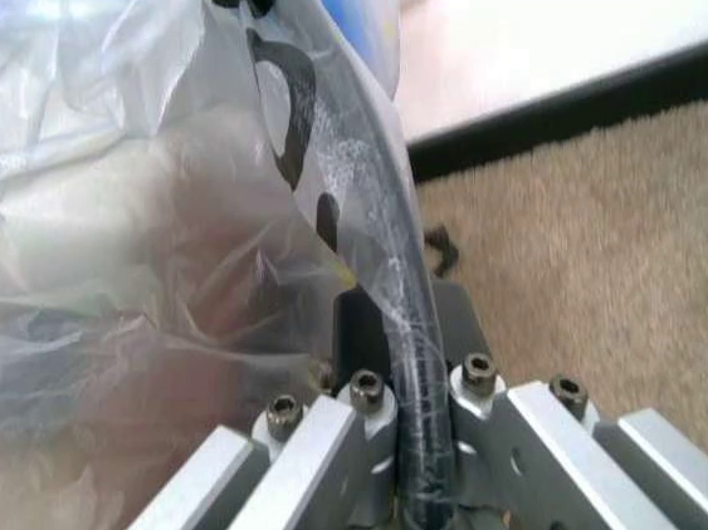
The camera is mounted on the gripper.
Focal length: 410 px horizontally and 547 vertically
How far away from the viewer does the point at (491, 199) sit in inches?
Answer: Approximately 18 inches
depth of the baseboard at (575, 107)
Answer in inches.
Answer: Approximately 17 inches
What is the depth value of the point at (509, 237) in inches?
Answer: Approximately 17 inches
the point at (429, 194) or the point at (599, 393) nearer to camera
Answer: The point at (599, 393)
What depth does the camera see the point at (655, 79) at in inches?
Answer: Approximately 16 inches
